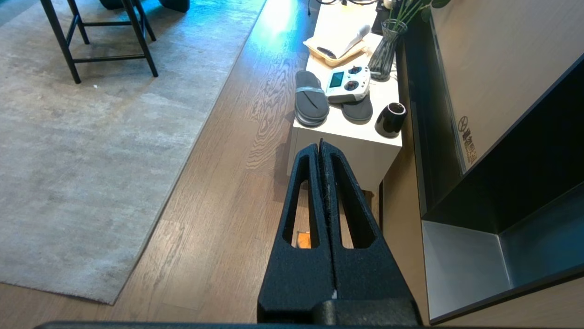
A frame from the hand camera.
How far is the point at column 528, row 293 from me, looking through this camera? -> Somewhere near 53.9 cm.
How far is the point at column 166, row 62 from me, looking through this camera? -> Somewhere near 180.6 cm.
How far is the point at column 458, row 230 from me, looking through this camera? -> Somewhere near 89.8 cm.
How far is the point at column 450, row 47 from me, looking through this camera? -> Somewhere near 94.4 cm.
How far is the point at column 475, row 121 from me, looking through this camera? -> Somewhere near 75.4 cm.
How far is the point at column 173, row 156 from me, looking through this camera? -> Somewhere near 140.4 cm.
